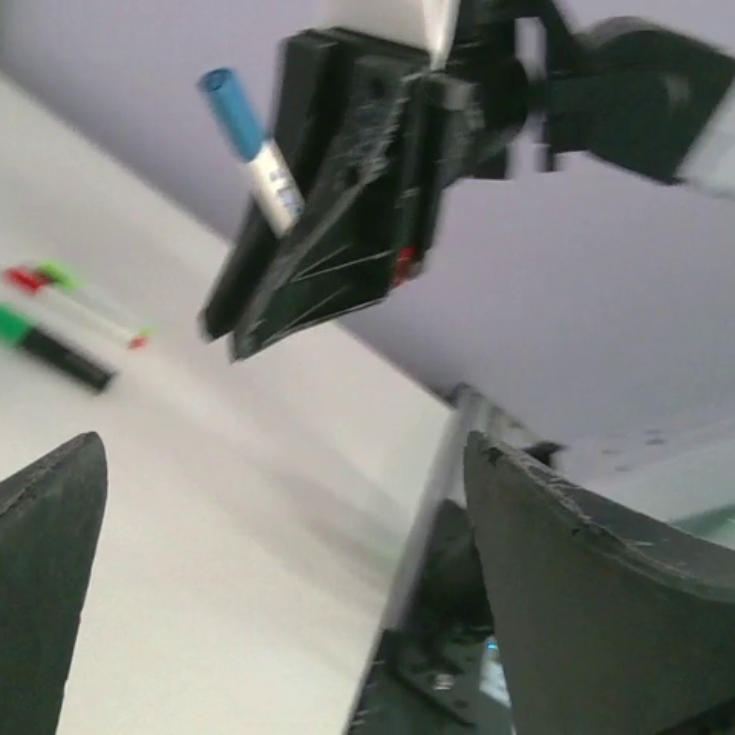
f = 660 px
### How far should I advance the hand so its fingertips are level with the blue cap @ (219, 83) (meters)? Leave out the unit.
0.121

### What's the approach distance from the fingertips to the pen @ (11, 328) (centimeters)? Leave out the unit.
25.6

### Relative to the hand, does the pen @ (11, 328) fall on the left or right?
left

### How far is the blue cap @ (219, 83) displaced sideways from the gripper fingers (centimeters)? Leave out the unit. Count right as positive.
-2.1

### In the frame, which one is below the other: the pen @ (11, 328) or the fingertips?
the fingertips

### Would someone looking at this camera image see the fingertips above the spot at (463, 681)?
yes

